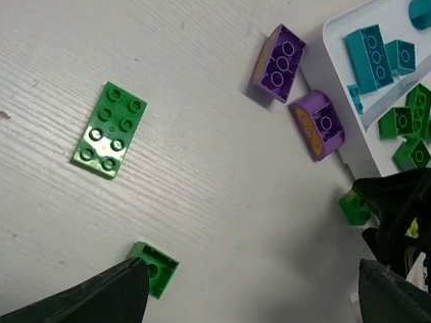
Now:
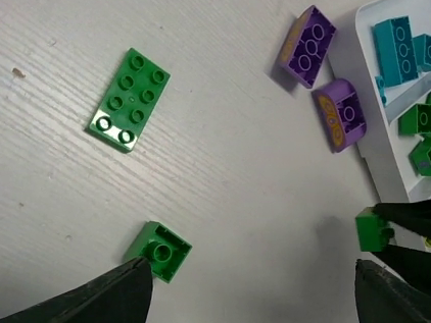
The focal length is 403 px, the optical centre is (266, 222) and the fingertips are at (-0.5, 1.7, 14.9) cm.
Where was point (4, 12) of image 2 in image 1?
out of view
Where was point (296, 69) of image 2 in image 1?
[269, 86]
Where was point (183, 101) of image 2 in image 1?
[162, 126]
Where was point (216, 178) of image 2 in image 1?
[200, 196]
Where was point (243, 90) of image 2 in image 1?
[220, 110]
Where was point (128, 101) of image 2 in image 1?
[108, 131]
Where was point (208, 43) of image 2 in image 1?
[182, 69]
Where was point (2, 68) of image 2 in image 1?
out of view
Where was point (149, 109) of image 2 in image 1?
[129, 137]
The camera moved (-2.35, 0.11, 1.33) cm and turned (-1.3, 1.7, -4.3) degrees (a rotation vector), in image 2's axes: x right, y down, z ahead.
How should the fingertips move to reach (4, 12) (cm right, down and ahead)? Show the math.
In image 1: out of view, so can't triangulate
Estimated depth ≈ 23.4 cm
Right of the camera ≈ -15.4 cm
Down from the camera ≈ -12.4 cm
From the fingertips = (right, down, depth) − fingertips = (-15.4, -12.4, 23.4) − (-0.5, 1.7, 14.9) = (-14.9, -14.1, 8.5) cm
Would closing now pinch that exact spot? no
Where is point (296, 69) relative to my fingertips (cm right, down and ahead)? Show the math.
In image 1: (269, 86)
Lens distortion: small
With the camera's turn undone = (269, 86) rotated by (1.3, -1.7, 4.3) degrees = (268, 76)
Shift in x = 268 − 296 = -28 px
Pixels from centre = 268 − 266 = 2 px
Depth = (focal length × move right − pixels from centre × move ahead) ÷ shift = (403 × (-2.35) − 2 × 1.33) ÷ (-28) = (-947.05 − 2.66) ÷ (-28) = -949.71 ÷ (-28) = 33.9 cm
Right of the camera ≈ 2.6 cm
Down from the camera ≈ -13.0 cm
From the fingertips = (right, down, depth) − fingertips = (2.6, -13.0, 33.9) − (-0.5, 1.7, 14.9) = (3.1, -14.7, 19.0) cm
Would closing now pinch that exact spot? no
